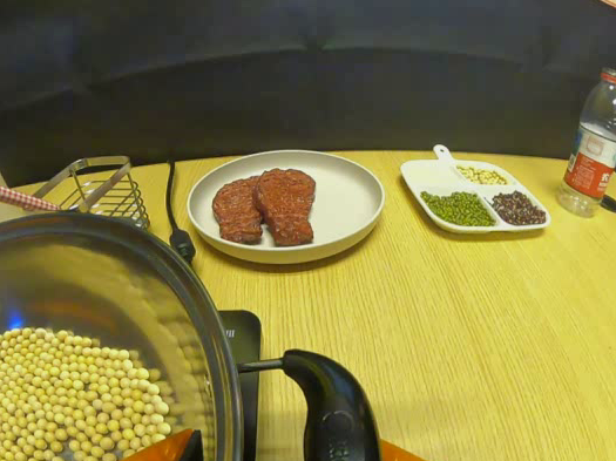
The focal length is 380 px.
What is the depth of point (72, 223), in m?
0.170
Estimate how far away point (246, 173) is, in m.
0.429
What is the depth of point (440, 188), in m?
0.390
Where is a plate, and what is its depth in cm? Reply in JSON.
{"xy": [351, 195], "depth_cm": 39.6}
